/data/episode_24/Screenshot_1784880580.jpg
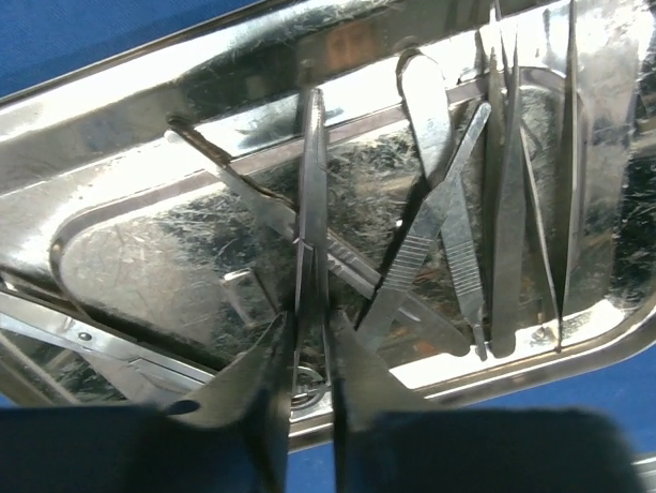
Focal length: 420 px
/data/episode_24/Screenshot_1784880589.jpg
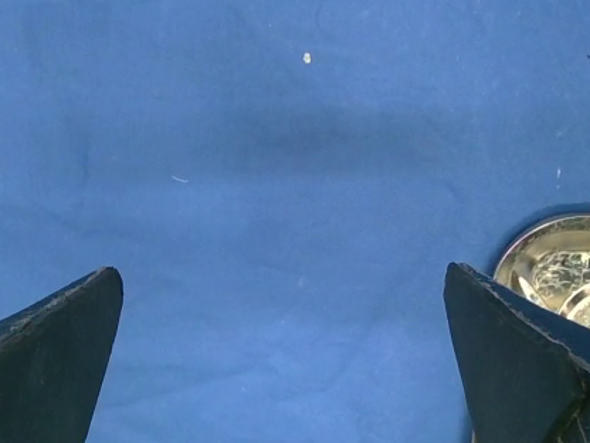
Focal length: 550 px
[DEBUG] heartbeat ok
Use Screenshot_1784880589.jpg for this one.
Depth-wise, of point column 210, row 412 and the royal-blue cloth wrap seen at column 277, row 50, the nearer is the royal-blue cloth wrap seen at column 277, row 50.
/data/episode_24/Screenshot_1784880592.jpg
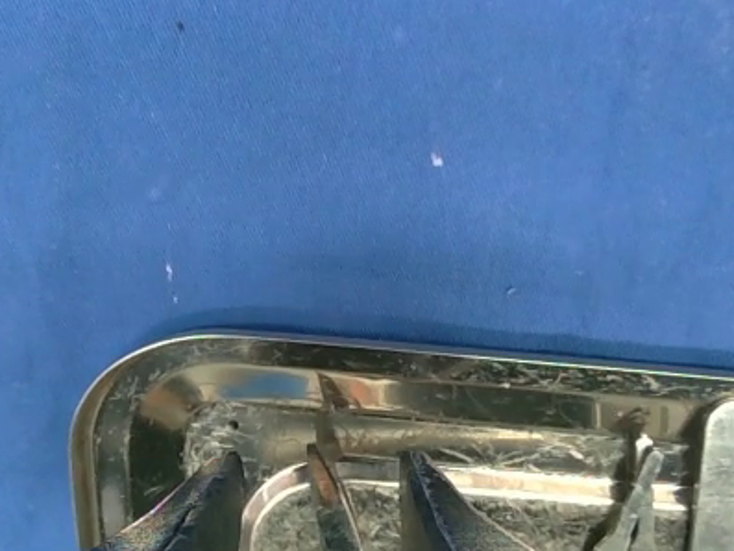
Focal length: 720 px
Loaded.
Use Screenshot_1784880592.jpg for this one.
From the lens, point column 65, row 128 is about 143mm away.
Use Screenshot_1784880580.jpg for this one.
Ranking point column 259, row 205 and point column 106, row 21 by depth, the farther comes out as point column 259, row 205.
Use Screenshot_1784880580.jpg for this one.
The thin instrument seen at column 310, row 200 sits 123mm from the camera.
